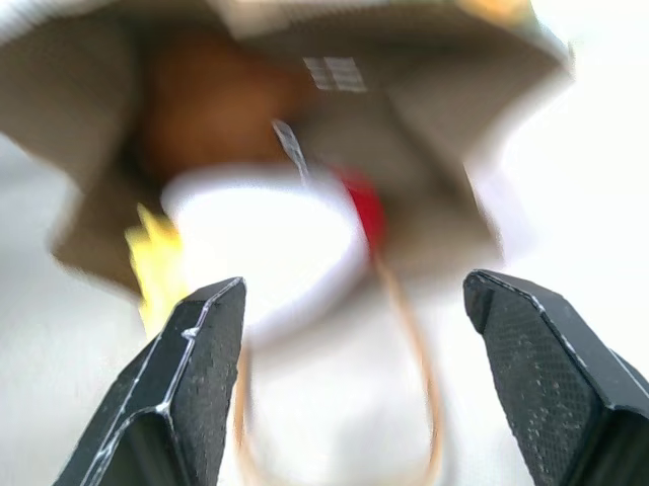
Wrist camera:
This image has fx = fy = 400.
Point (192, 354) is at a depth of 6.6 centimetres.
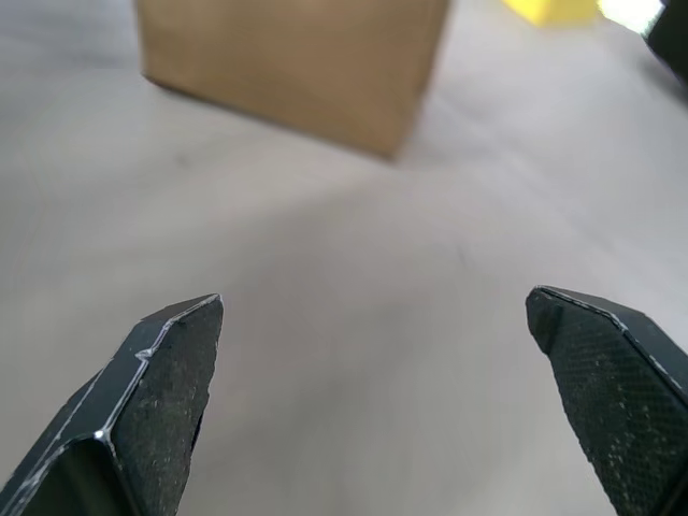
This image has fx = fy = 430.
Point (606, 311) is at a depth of 7.6 centimetres.
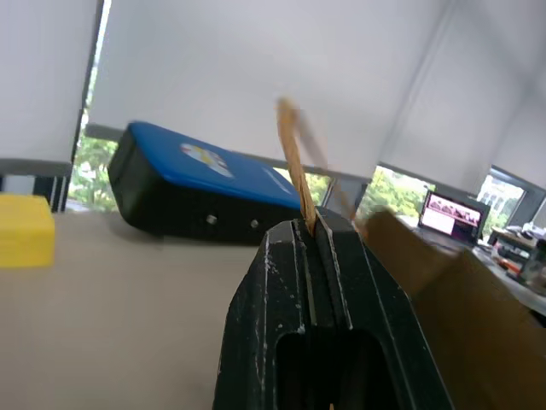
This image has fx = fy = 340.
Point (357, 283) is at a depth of 6.2 centimetres.
